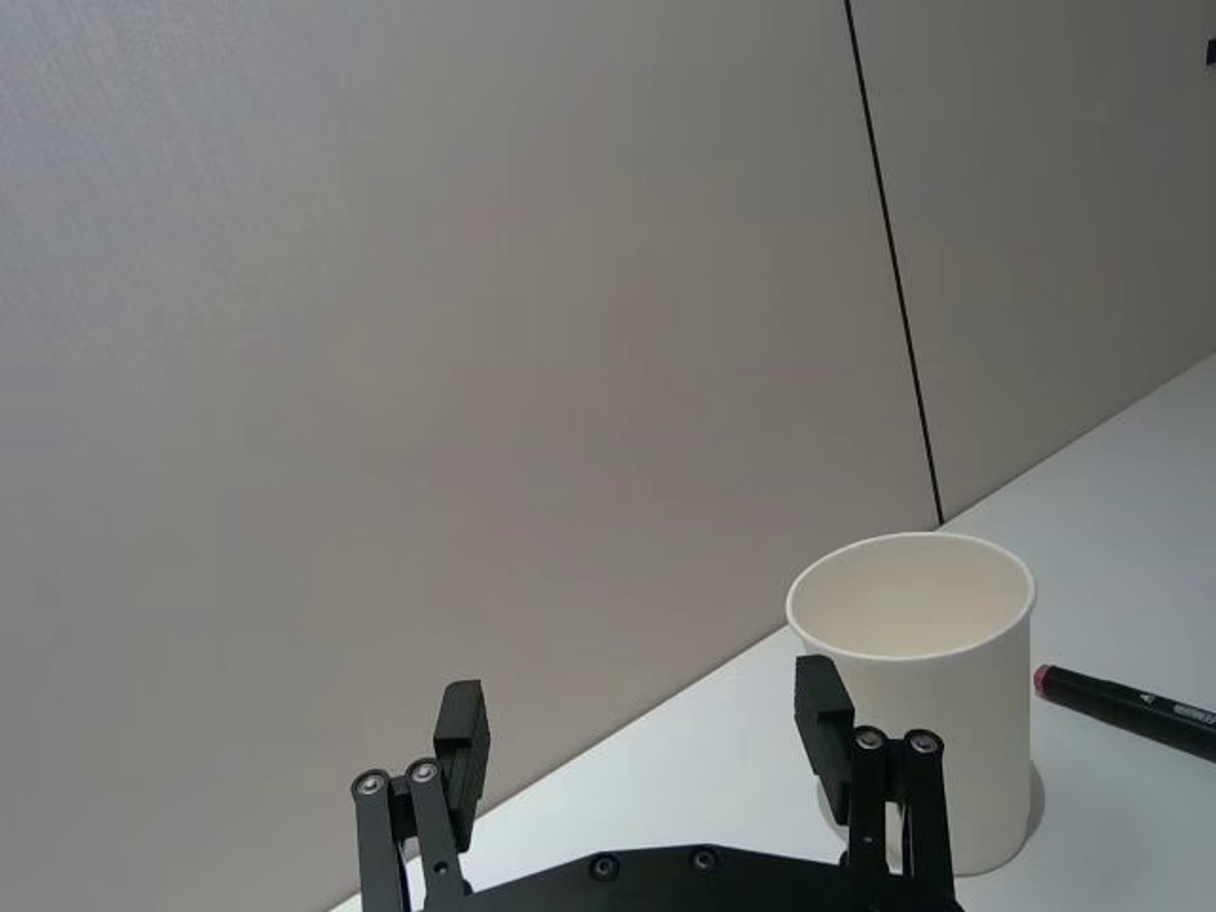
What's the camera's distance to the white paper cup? around 31.6 cm
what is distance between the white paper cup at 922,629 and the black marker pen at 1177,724 around 11.0 cm
